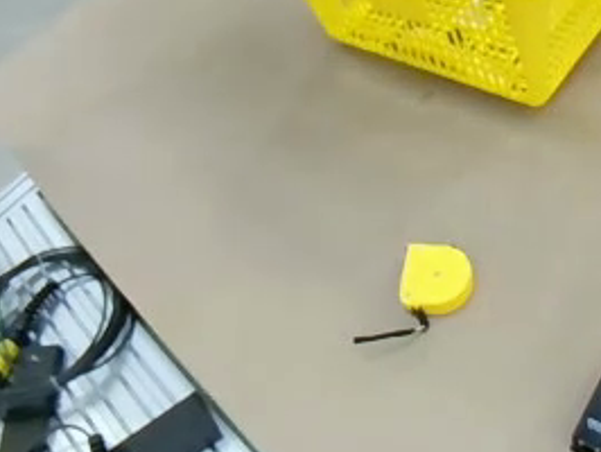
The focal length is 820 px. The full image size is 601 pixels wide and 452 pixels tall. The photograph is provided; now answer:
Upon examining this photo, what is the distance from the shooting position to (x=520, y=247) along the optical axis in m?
0.678

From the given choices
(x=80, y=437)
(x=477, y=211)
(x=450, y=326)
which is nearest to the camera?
(x=450, y=326)

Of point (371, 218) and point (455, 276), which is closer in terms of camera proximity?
point (455, 276)

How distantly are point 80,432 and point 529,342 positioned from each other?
1.740ft

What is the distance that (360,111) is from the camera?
83.8cm

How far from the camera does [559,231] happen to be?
2.215ft

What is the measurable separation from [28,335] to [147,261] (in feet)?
0.940

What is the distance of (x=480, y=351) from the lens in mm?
635

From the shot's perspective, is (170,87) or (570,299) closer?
(570,299)

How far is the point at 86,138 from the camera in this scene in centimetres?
95.8

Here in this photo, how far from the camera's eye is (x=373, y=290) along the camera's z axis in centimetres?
70.3

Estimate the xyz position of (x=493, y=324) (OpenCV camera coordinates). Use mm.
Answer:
(155, 80, 645)

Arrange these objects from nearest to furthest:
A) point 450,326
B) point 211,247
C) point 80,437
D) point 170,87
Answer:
point 450,326 < point 211,247 < point 80,437 < point 170,87

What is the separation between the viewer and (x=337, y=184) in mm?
786

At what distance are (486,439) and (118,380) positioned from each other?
1.578 feet

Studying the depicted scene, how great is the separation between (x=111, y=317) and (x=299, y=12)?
0.425 meters

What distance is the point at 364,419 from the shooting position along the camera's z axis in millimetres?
634

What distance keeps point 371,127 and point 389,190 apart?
3.48 inches

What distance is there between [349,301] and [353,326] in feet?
0.086

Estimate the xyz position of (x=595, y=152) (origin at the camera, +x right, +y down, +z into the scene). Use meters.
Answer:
(0.267, -0.068, 0.711)

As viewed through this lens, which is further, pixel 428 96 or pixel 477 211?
pixel 428 96

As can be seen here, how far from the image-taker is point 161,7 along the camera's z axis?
1.078m

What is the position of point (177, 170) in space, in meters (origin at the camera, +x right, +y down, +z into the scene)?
(-0.133, -0.059, 0.873)
